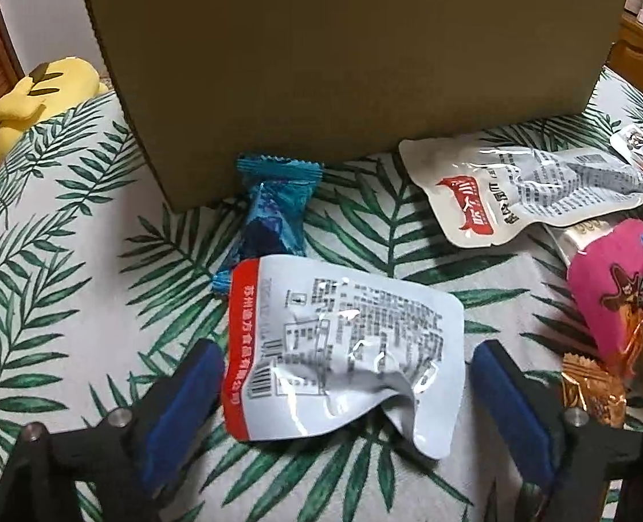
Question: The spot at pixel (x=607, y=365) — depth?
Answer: 0.092 meters

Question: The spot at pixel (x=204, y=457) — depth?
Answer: 0.102 meters

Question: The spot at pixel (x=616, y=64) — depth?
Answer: 0.840 meters

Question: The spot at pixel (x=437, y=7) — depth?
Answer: 0.113 meters

